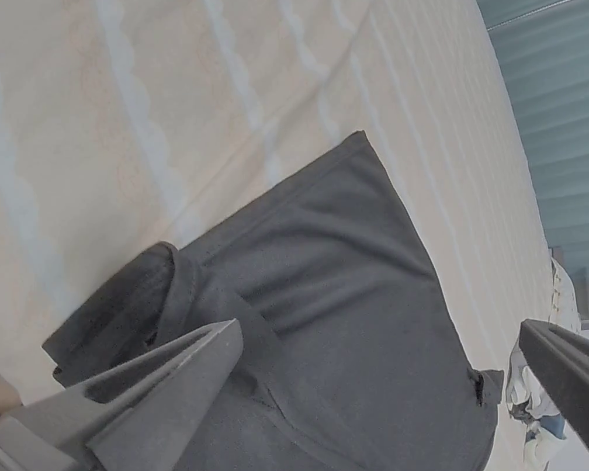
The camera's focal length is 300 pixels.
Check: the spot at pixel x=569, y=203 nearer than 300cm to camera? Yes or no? yes
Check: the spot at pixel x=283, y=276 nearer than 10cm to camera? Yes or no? no
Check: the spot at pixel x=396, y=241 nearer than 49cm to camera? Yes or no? yes
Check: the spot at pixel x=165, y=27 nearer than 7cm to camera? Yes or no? no
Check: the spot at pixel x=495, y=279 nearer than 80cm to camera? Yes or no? yes
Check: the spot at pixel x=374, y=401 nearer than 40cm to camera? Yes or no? yes
